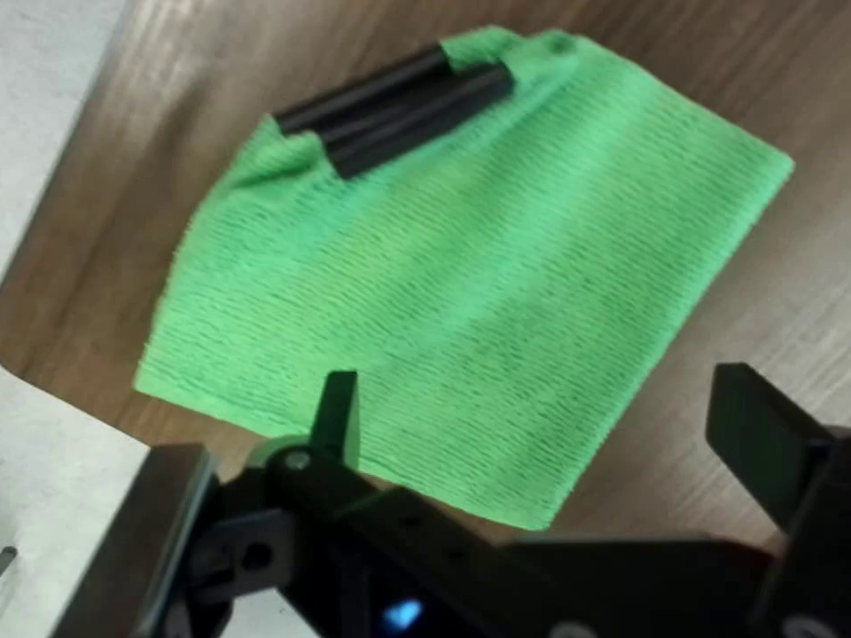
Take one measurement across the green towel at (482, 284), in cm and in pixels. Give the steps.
True size: about 14.9 cm
Endpoints: (247, 143), (642, 381)
Size in pixels = sqrt((642 - 247)^2 + (381 - 143)^2) = 461 px
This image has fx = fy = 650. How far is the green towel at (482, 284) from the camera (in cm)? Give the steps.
Distance = focal length * true size / size in pixels = 650 * 14.9 / 461 = 21.0 cm
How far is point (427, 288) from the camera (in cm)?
21.2
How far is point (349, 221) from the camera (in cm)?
20.4
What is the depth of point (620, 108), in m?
0.19
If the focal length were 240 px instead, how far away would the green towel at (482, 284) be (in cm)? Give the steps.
Distance = focal length * true size / size in pixels = 240 * 14.9 / 461 = 7.8 cm
